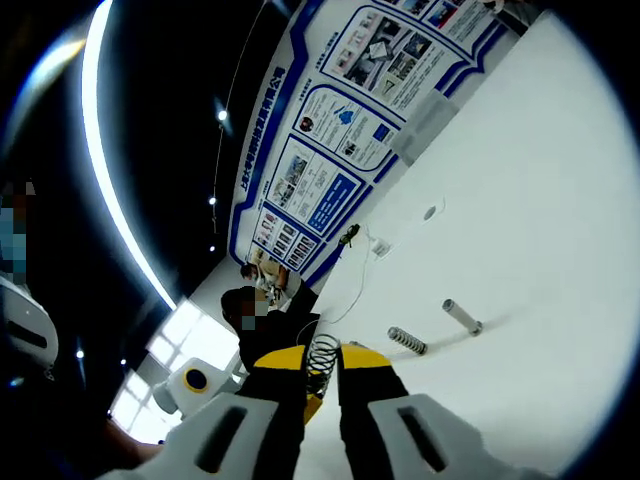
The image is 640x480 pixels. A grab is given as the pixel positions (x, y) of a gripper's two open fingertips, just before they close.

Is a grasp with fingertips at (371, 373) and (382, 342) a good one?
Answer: No

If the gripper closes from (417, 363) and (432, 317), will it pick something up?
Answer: No

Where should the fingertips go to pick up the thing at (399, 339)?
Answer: [[403, 328], [415, 356]]

